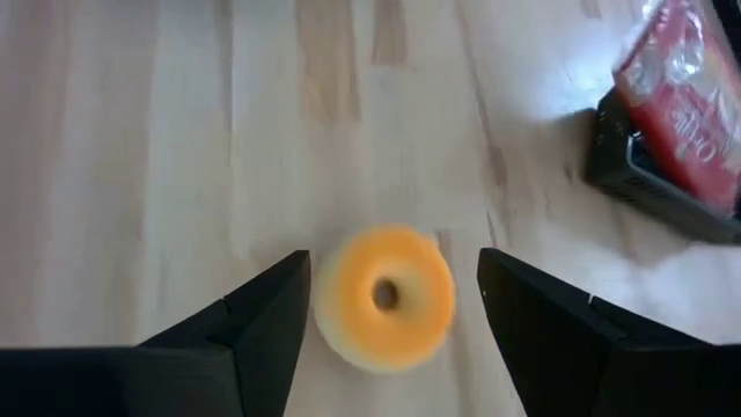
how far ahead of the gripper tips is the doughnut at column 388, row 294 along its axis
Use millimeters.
96
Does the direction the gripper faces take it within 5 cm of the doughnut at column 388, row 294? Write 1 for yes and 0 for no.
0
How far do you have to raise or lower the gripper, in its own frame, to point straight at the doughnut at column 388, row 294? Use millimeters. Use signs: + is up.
-71
